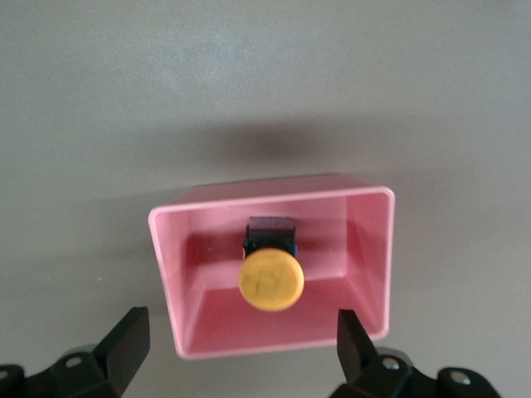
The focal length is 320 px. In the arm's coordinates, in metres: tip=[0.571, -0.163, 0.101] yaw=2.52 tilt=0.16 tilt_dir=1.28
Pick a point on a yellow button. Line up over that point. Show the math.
Yellow button: pixel (271, 280)
Where the gripper would land: (246, 289)
Offset right in the picture ~ 0.015 m
Offset up in the picture ~ 0.006 m
Picture right, in the arm's axes = (cos(yaw), sin(yaw)) = (cos(2.52), sin(2.52)) = (-0.813, 0.582)
Picture up, in the arm's axes = (-sin(yaw), cos(yaw)) = (-0.582, -0.813)
Move = offset right * picture right + offset up * picture up = 0.015 * (-0.813, 0.582) + 0.006 * (-0.582, -0.813) = (-0.016, 0.004) m
Goal = tip + move = (0.571, -0.163) + (-0.016, 0.004) = (0.555, -0.159) m
Length of the move = sqrt((-0.016)**2 + 0.004**2) = 0.016 m
Lined up before the move (within 0.02 m)? 0.016 < 0.02, so yes
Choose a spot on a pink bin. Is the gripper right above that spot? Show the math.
Pink bin: pixel (274, 193)
Where the gripper would land: (246, 289)
Offset right in the picture ~ 0.019 m
Offset up in the picture ~ 0.053 m
Picture right, in the arm's axes = (cos(yaw), sin(yaw)) = (cos(2.52), sin(2.52)) = (-0.813, 0.582)
Picture up, in the arm's axes = (-sin(yaw), cos(yaw)) = (-0.582, -0.813)
Move = offset right * picture right + offset up * picture up = 0.019 * (-0.813, 0.582) + 0.053 * (-0.582, -0.813) = (-0.046, -0.032) m
Goal = tip + move = (0.571, -0.163) + (-0.046, -0.032) = (0.525, -0.195) m
Length of the move = sqrt((-0.046)**2 + (-0.032)**2) = 0.056 m
Lined up (within 0.02 m)? 0.056 >= 0.02, so no
